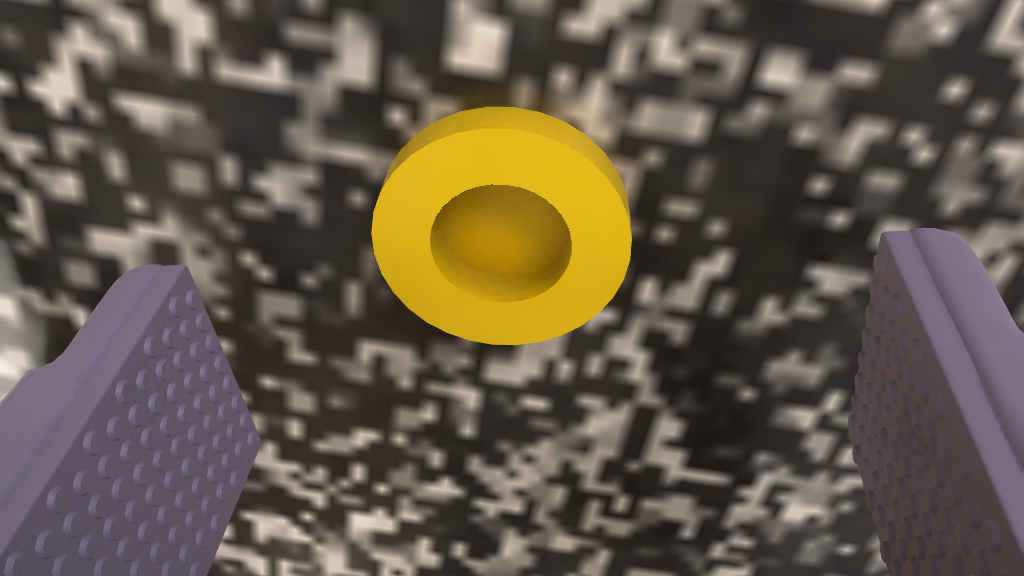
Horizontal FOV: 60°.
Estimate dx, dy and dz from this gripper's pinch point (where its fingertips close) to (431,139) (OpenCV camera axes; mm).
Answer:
(-14, -31, -5)

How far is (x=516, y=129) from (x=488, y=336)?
1.51 inches

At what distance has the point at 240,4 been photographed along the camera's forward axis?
0.401 ft

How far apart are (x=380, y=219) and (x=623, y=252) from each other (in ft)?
0.12

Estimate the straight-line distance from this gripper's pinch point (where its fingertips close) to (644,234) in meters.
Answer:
0.03

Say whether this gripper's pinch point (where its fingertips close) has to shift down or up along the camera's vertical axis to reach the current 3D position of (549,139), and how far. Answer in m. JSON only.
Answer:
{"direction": "up", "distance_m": 0.030}

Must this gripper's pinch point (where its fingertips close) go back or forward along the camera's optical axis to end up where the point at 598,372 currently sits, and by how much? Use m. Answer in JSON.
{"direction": "forward", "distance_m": 0.028}

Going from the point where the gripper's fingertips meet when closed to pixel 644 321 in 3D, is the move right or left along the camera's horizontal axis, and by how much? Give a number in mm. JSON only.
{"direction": "right", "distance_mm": 20}

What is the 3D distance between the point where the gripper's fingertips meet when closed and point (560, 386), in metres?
0.03

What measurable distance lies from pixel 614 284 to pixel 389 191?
38 mm

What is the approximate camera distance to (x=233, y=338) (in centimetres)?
16.0

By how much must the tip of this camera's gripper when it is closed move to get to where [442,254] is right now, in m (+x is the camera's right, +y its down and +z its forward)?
(-0.014, -0.015, 0.011)

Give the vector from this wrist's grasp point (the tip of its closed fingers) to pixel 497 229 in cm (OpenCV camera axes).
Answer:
(-0.5, -1.9, 1.1)

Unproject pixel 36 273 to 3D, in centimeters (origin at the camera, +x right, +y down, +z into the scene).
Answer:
(-8.3, -0.3, 15.4)

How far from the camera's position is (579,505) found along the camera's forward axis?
0.18 m

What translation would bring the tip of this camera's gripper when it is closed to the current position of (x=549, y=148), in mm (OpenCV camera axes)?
(3, -29, -6)

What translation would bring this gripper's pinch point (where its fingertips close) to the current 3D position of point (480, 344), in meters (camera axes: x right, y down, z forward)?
(-0.008, 0.001, 0.026)

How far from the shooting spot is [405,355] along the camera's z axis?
160 millimetres

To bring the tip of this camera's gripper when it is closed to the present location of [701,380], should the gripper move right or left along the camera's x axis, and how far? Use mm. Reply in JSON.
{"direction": "right", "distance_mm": 32}

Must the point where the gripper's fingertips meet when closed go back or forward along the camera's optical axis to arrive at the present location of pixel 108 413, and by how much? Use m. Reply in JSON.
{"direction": "back", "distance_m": 0.025}
